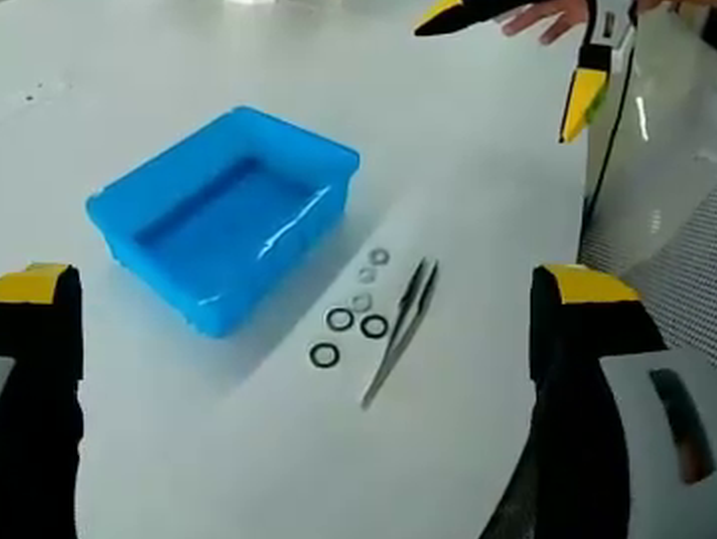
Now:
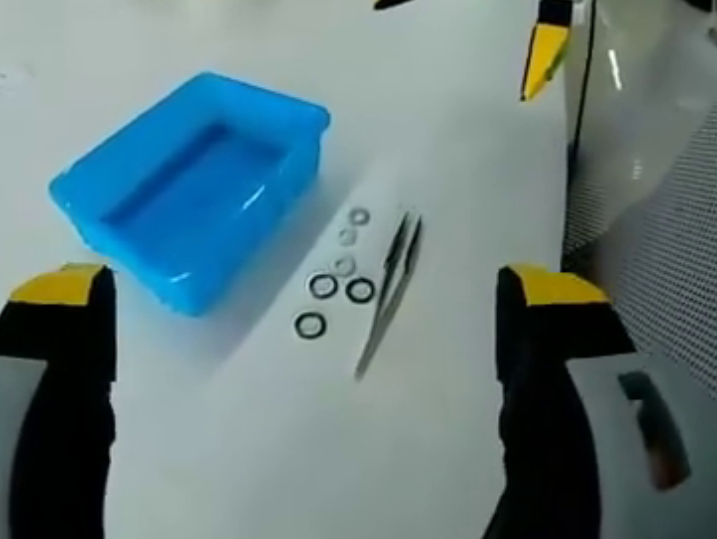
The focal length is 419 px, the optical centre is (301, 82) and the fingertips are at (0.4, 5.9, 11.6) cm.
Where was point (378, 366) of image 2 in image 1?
[385, 396]
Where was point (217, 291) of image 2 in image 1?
[241, 316]
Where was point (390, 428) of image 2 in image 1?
[391, 453]
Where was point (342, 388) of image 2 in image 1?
[351, 415]
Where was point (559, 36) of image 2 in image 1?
[598, 81]
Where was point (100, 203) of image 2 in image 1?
[133, 223]
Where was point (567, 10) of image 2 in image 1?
[606, 56]
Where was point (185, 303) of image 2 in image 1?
[210, 325]
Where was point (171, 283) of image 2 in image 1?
[199, 305]
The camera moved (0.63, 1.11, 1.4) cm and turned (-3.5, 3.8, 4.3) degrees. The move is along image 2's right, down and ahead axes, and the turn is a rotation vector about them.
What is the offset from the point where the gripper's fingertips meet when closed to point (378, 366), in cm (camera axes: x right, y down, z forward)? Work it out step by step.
Match in image 1: (385, 396)
Lens distortion: too large to triangulate
Depth by eye: about 18.3 cm
Right of the camera: about 4.0 cm
Down from the camera: about 15.1 cm
From the fingertips = (right, down, depth) - fingertips = (4.0, 15.1, 18.3) - (0.4, 5.9, 11.6) = (3.6, 9.2, 6.7) cm
Is that point where the fingertips would close? no
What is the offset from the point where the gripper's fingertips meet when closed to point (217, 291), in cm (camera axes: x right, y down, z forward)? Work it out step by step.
Match in image 1: (241, 316)
Lens distortion: too large to triangulate
Depth by eye: about 21.8 cm
Right of the camera: about -4.9 cm
Down from the camera: about 12.1 cm
From the fingertips = (right, down, depth) - fingertips = (-4.9, 12.1, 21.8) - (0.4, 5.9, 11.6) = (-5.3, 6.2, 10.2) cm
Is that point where the fingertips would close? no
